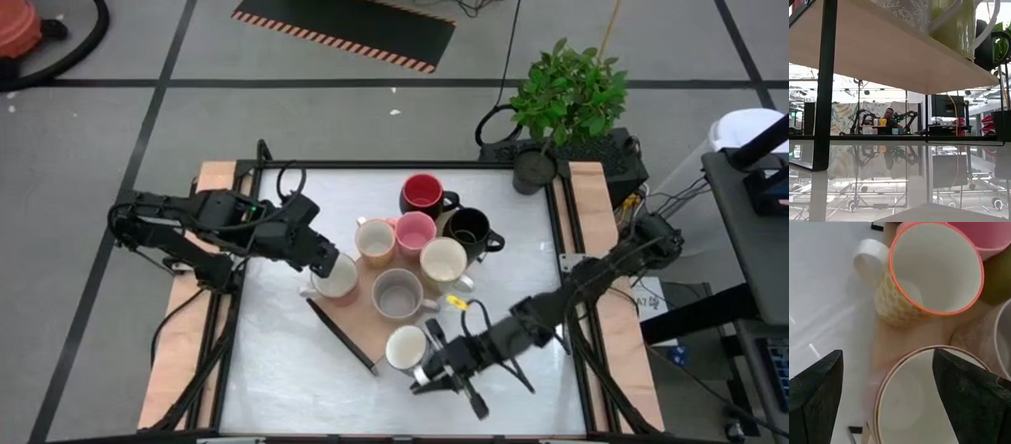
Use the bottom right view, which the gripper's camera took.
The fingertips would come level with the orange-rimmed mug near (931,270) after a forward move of 13.9 centimeters.
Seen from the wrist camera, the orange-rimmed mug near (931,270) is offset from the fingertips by 5.5 centimeters to the right.
